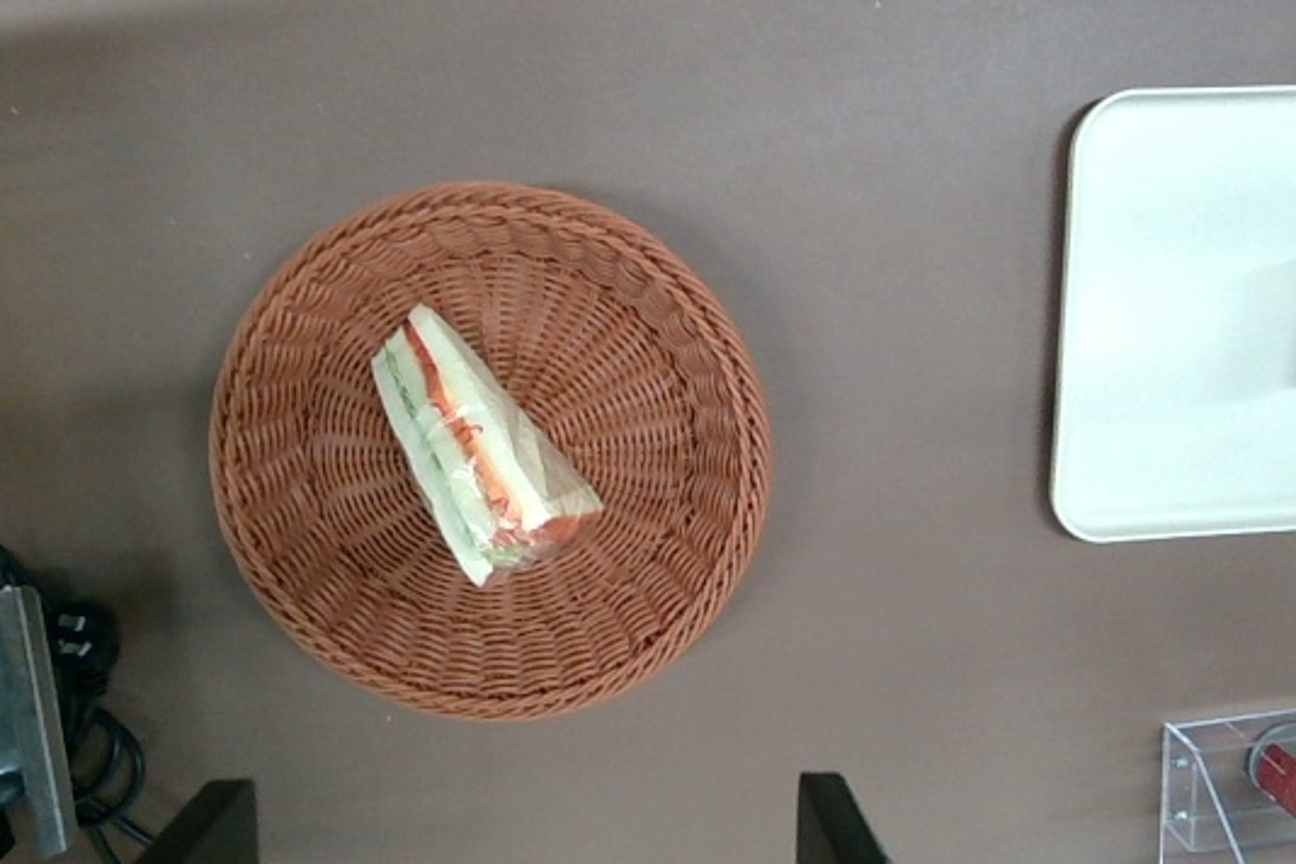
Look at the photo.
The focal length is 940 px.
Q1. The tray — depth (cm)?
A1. 55.5 cm

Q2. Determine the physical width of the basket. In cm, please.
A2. 28.8 cm

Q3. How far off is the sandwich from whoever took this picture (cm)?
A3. 44.2 cm

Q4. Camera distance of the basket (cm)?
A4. 47.8 cm

